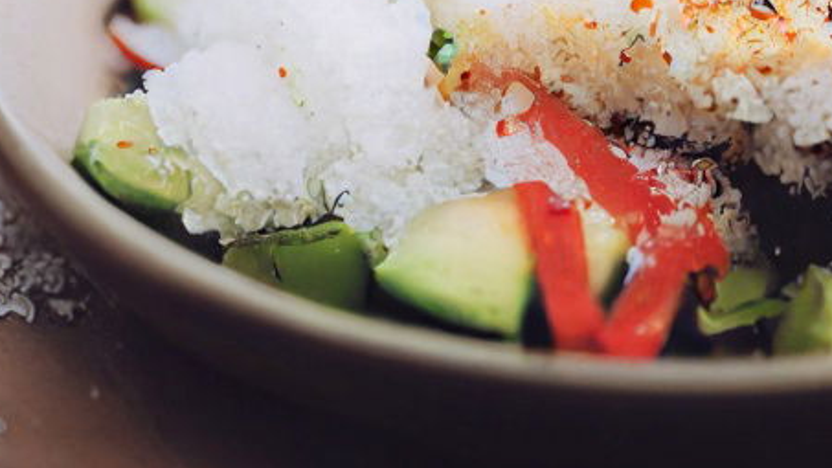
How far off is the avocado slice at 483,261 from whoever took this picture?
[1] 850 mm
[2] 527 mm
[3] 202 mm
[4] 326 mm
4
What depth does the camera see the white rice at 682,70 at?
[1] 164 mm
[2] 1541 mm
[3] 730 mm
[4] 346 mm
4
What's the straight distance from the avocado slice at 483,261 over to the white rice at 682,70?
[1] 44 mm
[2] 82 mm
1
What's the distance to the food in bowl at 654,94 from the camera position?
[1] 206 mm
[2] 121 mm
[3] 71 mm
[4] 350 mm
4
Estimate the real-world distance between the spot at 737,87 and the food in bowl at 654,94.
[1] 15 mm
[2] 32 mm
1
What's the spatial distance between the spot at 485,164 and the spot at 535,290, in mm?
30 mm
